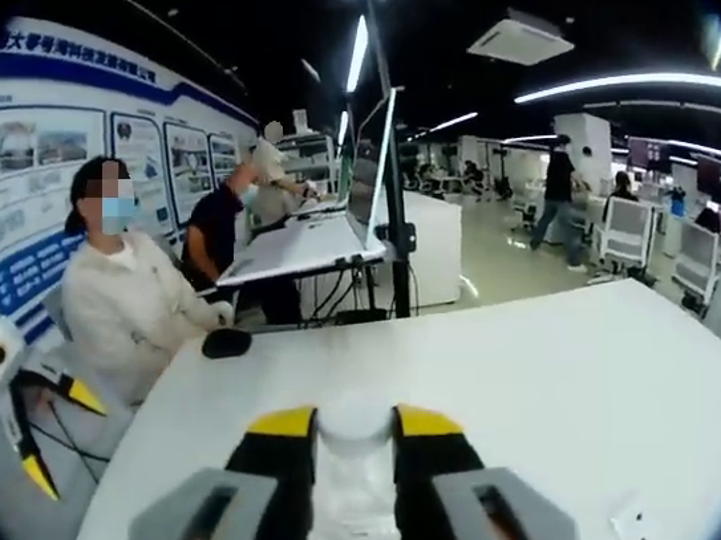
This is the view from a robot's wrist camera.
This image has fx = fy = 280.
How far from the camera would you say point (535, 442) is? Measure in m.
0.22 m
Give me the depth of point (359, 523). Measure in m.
0.17 m
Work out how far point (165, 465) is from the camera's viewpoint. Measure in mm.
211 mm
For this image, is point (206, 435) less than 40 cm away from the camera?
yes
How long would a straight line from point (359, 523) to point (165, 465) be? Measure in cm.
24 cm
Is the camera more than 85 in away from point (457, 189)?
yes
